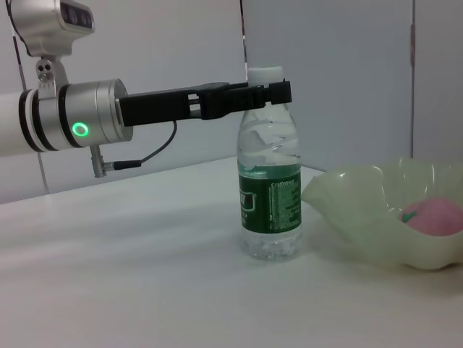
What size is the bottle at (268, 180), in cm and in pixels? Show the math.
Actual size: about 14.7 cm
Endpoints: (265, 105), (273, 258)
Apparent size = sqrt((273 - 265)^2 + (258 - 105)^2) = 153 px
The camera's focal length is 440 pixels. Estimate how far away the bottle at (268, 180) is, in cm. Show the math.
Depth = focal length * actual size / apparent size = 440 * 14.7 / 153 = 42.3 cm
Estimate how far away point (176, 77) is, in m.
0.830
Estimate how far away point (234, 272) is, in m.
0.412
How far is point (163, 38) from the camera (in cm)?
80.3
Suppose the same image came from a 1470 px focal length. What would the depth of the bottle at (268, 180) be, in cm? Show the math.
Depth = focal length * actual size / apparent size = 1470 * 14.7 / 153 = 141.2 cm
